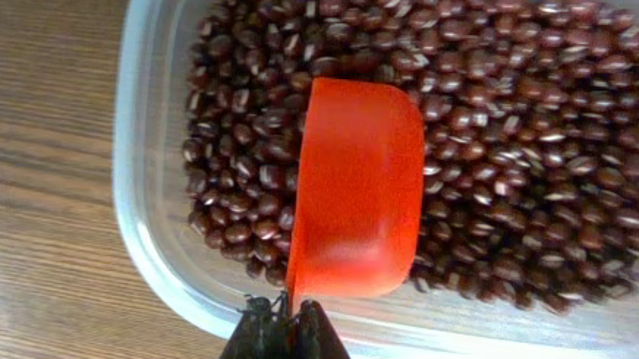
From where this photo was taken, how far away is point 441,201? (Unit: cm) ~14.5 cm
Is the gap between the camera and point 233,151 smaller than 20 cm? yep
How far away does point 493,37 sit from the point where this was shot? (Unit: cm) ~13.7 cm
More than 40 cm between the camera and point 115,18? nope
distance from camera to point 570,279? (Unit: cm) ~14.3 cm
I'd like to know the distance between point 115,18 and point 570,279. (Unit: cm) ~19.0 cm
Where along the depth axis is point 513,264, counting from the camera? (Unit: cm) ~14.3 cm
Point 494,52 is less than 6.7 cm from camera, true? nope
